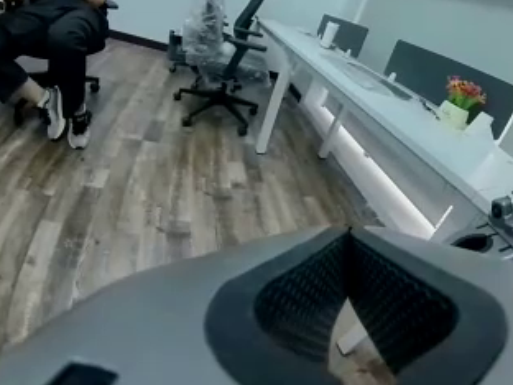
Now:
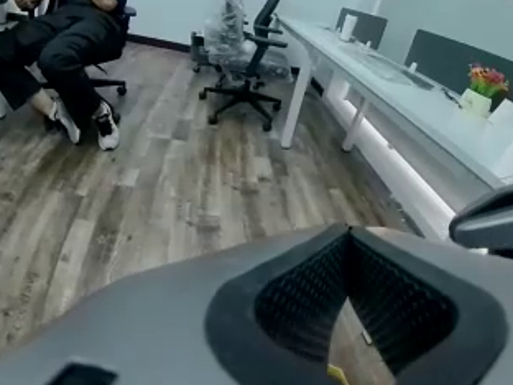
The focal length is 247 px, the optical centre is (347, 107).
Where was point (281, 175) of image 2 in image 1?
[256, 181]
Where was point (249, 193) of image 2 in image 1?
[221, 199]
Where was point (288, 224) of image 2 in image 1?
[261, 231]
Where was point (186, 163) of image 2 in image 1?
[158, 166]
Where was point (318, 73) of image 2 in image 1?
[296, 78]
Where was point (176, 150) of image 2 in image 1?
[148, 152]
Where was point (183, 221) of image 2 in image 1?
[153, 226]
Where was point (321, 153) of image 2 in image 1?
[297, 160]
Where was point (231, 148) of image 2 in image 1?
[204, 152]
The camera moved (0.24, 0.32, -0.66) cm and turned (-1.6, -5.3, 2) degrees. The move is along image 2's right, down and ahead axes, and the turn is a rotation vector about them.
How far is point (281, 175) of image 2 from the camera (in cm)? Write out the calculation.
Match in image 1: (256, 181)
Lens distortion: too large to triangulate
Depth ≈ 135.9 cm
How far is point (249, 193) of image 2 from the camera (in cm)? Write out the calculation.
Match in image 1: (221, 199)
Lens distortion: too large to triangulate
Depth ≈ 114.5 cm
